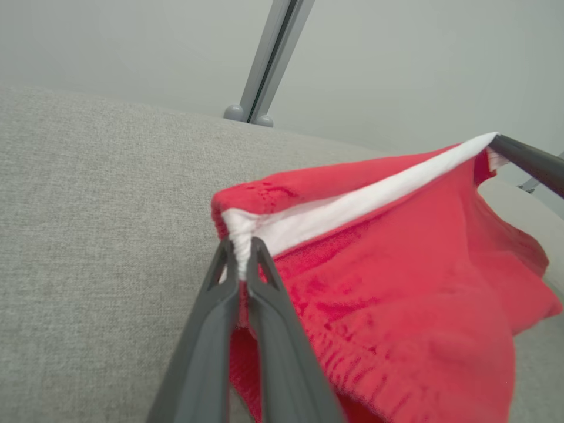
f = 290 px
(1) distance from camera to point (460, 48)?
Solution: approximately 639 mm
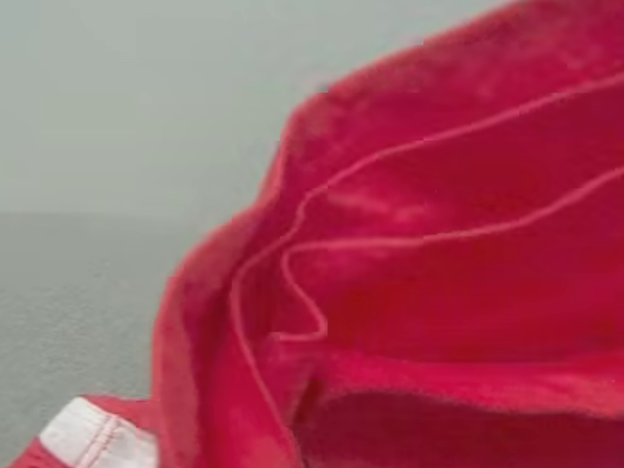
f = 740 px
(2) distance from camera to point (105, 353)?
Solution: approximately 355 mm
